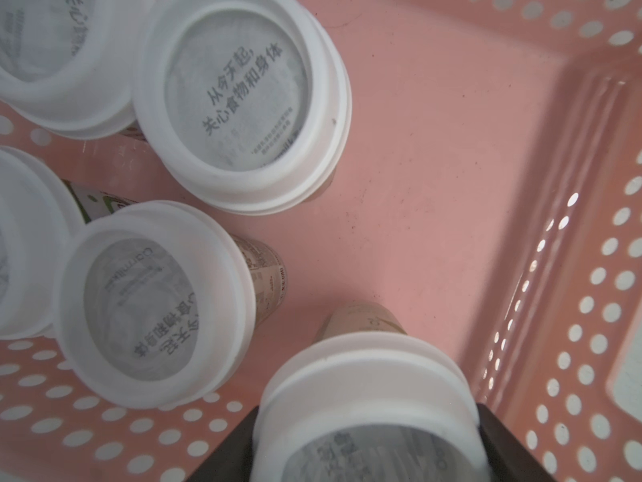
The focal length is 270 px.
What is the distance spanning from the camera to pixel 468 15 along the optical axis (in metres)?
0.148

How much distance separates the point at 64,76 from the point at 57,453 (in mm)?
130

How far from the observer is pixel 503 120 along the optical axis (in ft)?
0.487

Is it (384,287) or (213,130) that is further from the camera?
(384,287)

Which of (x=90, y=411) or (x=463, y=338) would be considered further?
(x=463, y=338)

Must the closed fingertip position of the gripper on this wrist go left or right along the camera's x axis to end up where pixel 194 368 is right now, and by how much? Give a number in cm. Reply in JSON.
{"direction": "left", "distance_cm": 5.7}

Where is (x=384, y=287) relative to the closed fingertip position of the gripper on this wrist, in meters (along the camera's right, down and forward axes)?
(0.028, -0.028, 0.072)

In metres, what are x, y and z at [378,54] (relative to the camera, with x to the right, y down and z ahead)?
(0.036, -0.103, 0.162)

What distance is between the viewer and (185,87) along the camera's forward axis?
0.101 m

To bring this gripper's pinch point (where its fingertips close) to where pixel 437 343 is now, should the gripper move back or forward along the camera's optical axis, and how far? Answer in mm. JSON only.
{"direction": "forward", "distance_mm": 66}

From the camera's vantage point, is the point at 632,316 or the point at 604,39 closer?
the point at 632,316

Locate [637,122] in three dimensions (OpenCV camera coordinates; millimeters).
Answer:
(168, -60, 126)

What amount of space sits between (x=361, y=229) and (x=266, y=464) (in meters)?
0.124

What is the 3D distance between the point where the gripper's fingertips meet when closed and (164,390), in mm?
69

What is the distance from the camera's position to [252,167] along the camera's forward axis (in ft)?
0.313

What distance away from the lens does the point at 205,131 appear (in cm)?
9.9

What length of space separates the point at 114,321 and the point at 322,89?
11.0 cm

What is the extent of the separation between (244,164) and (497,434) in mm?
109

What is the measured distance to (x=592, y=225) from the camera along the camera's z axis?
0.134 m

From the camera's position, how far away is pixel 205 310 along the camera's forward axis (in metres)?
0.100

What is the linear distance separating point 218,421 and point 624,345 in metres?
0.194

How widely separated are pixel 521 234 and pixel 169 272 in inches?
7.08

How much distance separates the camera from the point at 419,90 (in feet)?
0.517

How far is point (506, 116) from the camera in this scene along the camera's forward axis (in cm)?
14.8

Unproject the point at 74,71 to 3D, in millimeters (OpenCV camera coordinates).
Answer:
(-81, -53, 105)
